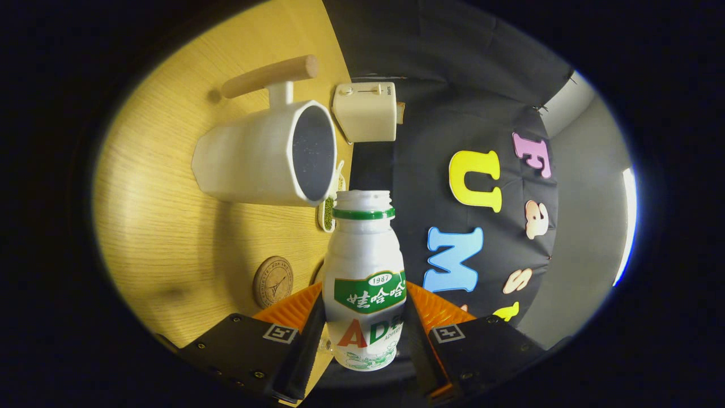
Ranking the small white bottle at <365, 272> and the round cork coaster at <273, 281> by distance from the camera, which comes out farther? That's the round cork coaster.
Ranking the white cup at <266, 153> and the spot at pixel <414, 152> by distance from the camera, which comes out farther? That's the spot at pixel <414, 152>.
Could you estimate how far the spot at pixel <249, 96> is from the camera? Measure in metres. 0.123 metres.
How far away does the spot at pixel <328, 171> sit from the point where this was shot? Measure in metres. Looks like 0.142 metres.
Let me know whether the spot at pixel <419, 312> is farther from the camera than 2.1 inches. yes
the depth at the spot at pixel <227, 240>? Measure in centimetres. About 13.0 centimetres.
